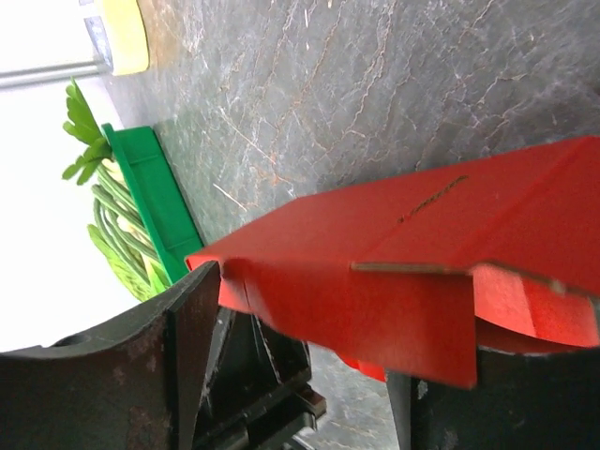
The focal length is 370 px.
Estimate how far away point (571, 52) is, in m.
0.10
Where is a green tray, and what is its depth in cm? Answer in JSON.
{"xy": [138, 154], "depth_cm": 48.9}
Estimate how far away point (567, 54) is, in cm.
10.4
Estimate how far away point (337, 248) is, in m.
0.10
